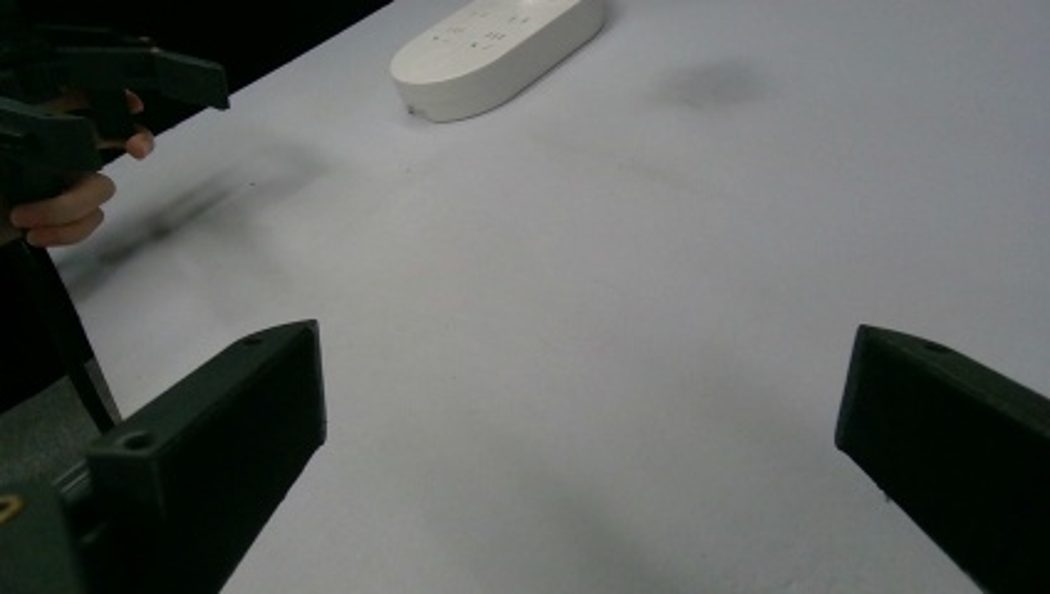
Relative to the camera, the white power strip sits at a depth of 35.2 centimeters.
